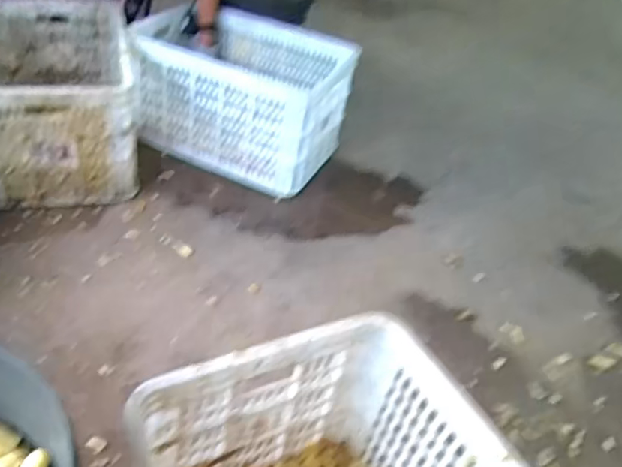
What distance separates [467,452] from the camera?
24.78 inches

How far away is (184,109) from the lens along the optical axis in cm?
139.0

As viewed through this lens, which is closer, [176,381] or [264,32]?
[176,381]

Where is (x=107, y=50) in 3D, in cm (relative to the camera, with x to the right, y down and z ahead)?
(-58.5, -52.7, 154.2)

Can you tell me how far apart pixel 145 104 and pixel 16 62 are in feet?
1.325

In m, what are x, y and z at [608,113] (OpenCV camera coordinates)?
(0.980, -0.398, 1.934)

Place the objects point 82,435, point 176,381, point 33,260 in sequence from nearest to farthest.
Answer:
1. point 176,381
2. point 82,435
3. point 33,260

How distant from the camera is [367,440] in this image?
2.649 ft

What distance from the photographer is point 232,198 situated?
4.432 feet

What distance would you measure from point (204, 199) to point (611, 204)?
44.75 inches

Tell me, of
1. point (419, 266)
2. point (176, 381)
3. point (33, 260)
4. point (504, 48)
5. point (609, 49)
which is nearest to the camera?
point (176, 381)

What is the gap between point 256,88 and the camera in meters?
1.283

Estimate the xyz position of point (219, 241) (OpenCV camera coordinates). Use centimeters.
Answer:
(-20.0, 1.7, 119.5)

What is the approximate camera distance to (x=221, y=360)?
0.623 metres

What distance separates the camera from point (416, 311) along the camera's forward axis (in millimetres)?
1156

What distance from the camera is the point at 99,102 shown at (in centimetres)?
110.6

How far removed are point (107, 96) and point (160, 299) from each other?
436 millimetres

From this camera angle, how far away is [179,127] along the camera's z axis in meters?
1.417

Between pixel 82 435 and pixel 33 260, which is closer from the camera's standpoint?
pixel 82 435

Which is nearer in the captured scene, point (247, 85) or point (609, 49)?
point (247, 85)

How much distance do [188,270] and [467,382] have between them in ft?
1.864

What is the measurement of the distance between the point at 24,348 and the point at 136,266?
0.270 metres

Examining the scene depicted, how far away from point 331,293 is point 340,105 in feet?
1.930
